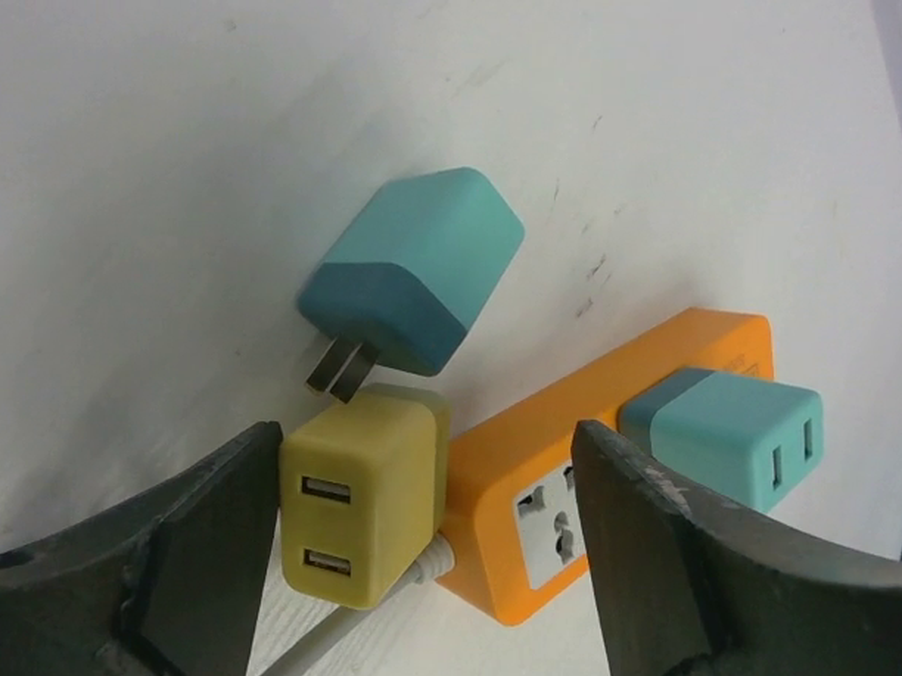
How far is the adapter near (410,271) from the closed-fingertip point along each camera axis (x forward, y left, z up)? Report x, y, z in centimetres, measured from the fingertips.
(-1.0, 0.4, 3.7)
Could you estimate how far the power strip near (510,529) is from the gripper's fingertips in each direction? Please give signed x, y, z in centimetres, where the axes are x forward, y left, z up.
(3.3, -2.3, -3.1)
